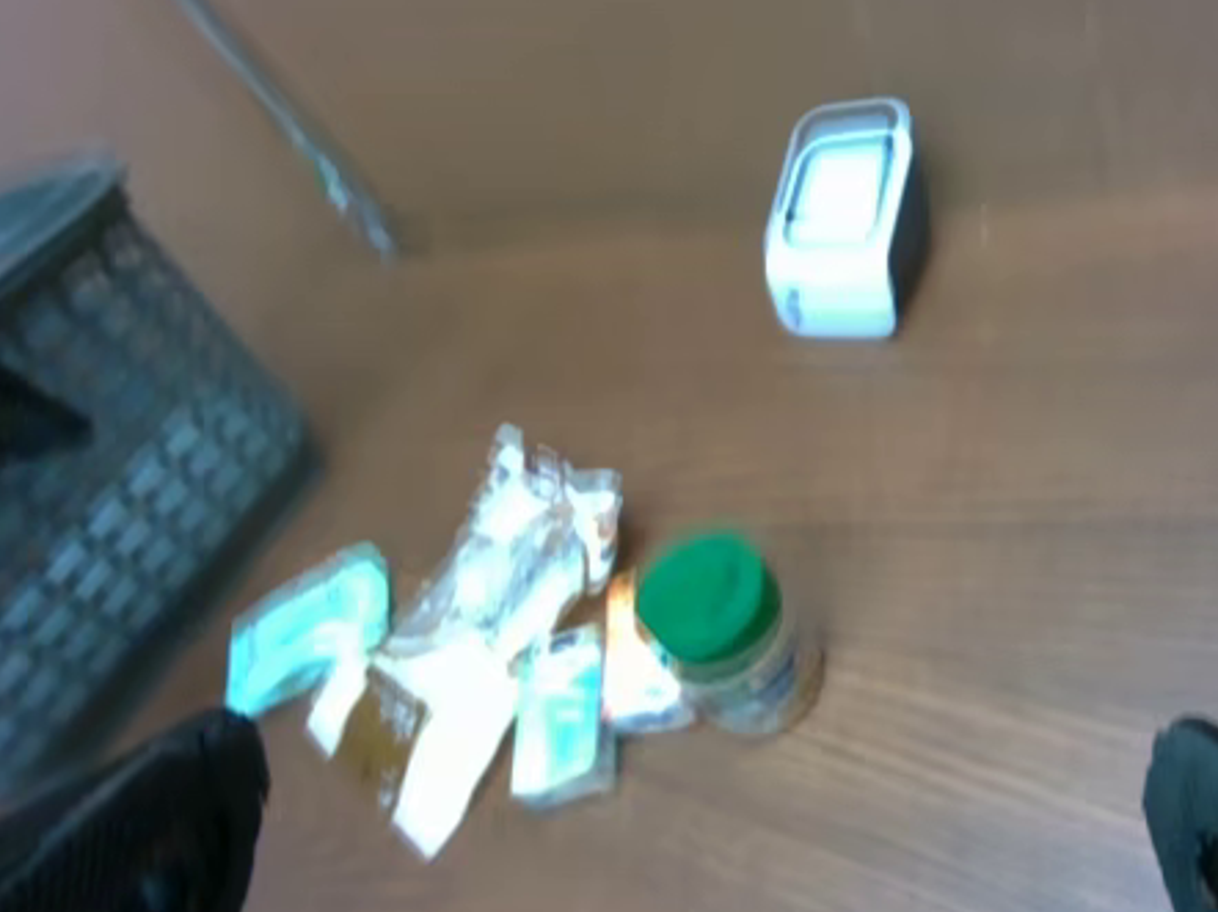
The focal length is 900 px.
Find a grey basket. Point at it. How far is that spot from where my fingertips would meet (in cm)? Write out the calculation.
Where the fingertips would meet: at (723, 760), depth ≈ 9.5 cm
Grey basket: at (31, 582), depth ≈ 58.6 cm
Ahead = object depth - fingertip depth = 58.6 - 9.5 = 49.1 cm
Right of the fingertips ≈ -45.9 cm
Down from the fingertips ≈ 6.5 cm
Total distance = sqrt(ahead^2 + right^2 + down^2) = sqrt(49.1^2 + (-45.9)^2 + 6.5^2) = 67.5 cm
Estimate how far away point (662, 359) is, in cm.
67.8
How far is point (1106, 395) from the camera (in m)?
0.48
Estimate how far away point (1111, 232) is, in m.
0.57
